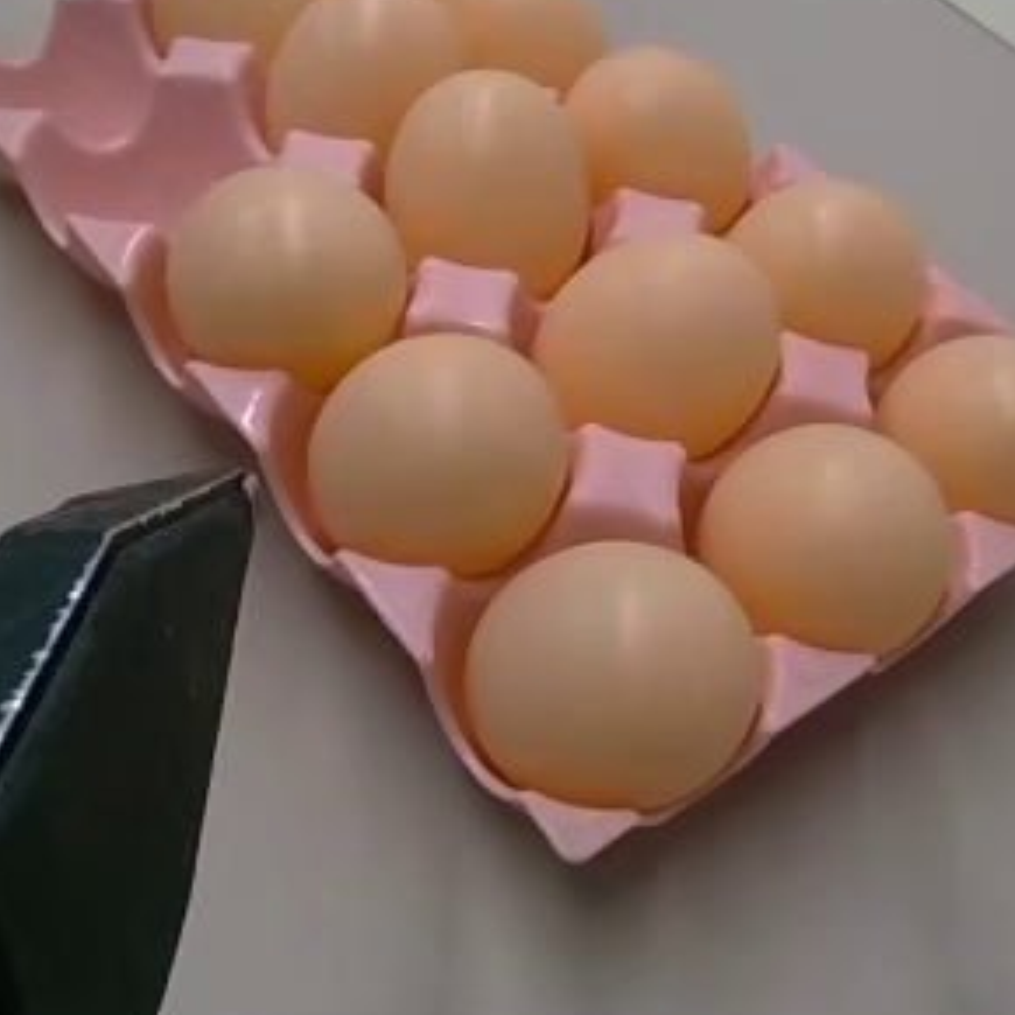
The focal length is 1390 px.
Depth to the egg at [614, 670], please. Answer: 191 mm
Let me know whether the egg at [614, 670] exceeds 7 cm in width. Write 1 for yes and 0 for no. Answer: 0
